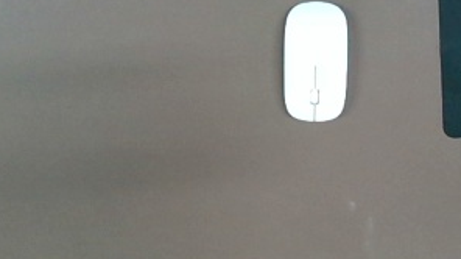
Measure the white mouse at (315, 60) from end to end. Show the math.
True span ≈ 11.1 cm
Endpoints: (315, 2), (315, 120)
Apparent span = 120 − 2 = 118 px
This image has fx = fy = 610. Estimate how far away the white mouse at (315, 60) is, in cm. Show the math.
Distance from the camera = focal length × true span ÷ apparent span = 610 × 11.1 ÷ 118 = 57.4 cm
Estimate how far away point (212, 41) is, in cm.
56.9
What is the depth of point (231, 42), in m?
0.569
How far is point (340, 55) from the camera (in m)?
0.559
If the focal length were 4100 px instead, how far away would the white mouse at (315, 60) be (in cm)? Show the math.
Distance from the camera = focal length × true span ÷ apparent span = 4100 × 11.1 ÷ 118 = 385.7 cm
